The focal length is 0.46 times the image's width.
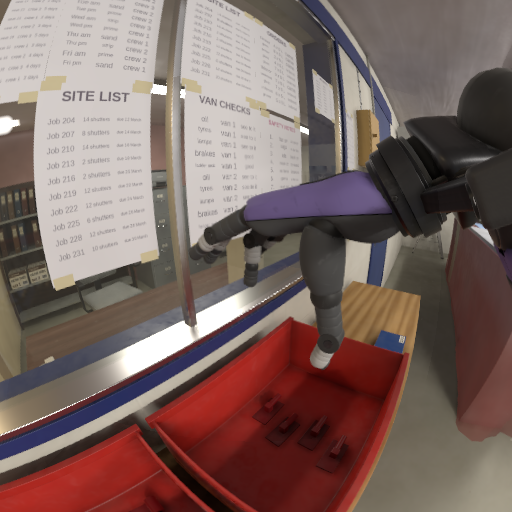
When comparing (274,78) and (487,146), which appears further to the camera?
(274,78)

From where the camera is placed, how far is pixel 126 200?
34.0cm

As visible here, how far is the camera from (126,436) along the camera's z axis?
0.26m

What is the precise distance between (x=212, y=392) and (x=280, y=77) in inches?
31.01

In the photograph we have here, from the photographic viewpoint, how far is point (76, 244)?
0.937ft

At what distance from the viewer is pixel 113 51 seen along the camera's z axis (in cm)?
23.7

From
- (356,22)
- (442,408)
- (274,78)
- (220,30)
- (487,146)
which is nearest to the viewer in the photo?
(487,146)

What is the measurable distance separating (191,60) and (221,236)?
38.2 cm

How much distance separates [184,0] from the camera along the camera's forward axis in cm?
27.3

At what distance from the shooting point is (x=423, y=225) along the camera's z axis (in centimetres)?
10.3

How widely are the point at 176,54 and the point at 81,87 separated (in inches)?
7.73

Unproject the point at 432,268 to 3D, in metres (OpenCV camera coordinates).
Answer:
(3.087, 0.219, 3.330)

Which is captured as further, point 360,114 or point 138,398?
point 360,114

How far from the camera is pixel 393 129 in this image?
224.1 centimetres

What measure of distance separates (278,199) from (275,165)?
18.40 inches

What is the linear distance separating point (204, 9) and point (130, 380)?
29.20 inches

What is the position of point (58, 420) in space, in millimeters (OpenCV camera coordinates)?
(-314, 262, 214)

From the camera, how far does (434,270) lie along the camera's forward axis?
127.50 inches

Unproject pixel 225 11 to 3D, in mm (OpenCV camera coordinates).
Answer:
(-70, -559, 329)

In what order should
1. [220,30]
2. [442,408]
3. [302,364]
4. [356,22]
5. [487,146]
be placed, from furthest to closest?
[442,408] > [356,22] > [302,364] > [220,30] > [487,146]

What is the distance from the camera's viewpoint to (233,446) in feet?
1.30

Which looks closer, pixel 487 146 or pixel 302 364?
pixel 487 146

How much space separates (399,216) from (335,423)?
0.55m
